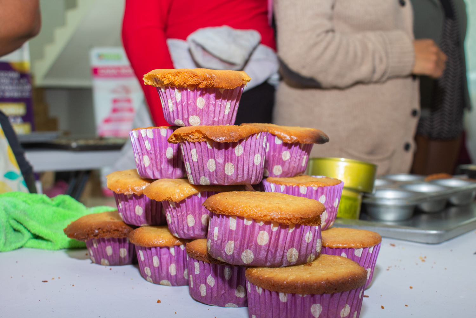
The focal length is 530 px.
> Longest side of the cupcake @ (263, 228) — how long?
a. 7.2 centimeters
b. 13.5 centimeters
a
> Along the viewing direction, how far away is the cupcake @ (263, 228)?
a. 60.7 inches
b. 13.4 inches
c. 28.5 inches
b
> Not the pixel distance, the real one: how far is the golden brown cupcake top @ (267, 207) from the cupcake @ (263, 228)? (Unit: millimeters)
14 millimeters
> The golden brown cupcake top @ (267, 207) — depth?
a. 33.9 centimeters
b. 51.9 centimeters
a
